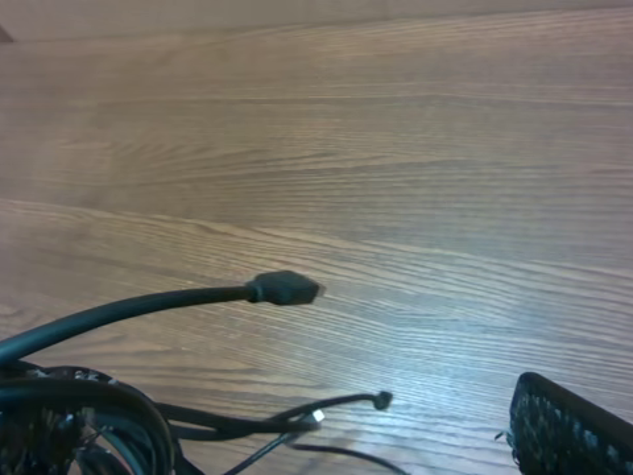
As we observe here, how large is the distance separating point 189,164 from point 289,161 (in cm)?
15.4

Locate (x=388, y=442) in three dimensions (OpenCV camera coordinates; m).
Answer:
(0.065, 0.187, 0.391)

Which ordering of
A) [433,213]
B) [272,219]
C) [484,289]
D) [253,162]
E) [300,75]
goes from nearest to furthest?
1. [484,289]
2. [433,213]
3. [272,219]
4. [253,162]
5. [300,75]

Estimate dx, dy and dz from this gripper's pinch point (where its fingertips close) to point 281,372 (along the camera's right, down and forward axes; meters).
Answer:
(-0.033, 0.106, 0.348)

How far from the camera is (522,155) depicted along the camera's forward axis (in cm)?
49.0

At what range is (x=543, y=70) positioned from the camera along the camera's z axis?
0.54 meters

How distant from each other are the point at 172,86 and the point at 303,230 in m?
0.38

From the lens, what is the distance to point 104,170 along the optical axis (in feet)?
2.13

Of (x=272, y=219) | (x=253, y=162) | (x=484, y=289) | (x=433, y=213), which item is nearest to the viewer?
(x=484, y=289)

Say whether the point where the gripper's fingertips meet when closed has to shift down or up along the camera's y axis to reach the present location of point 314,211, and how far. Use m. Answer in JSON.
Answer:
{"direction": "up", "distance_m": 0.066}

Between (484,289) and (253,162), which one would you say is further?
(253,162)

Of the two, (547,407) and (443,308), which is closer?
(547,407)

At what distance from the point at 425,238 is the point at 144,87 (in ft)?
1.79

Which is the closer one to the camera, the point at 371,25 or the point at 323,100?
the point at 323,100

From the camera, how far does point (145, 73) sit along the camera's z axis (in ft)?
2.42

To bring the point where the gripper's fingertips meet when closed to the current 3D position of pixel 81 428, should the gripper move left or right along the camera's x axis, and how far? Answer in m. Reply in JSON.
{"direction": "left", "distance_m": 0.046}

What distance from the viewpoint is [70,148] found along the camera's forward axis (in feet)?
2.27

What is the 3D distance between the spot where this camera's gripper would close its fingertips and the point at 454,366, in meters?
0.35

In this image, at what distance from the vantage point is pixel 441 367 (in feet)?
1.34

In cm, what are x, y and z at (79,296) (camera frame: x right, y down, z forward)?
(-31.1, 7.7, 55.1)

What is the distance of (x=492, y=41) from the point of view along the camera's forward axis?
0.58m

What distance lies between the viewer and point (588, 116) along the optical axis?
49.2 centimetres

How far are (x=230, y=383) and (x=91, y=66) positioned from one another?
67.3cm

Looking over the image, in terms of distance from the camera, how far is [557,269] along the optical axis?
42.5 cm

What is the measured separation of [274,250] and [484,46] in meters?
0.39

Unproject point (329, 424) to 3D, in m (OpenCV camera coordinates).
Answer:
(0.012, 0.179, 0.410)

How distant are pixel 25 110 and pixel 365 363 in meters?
0.78
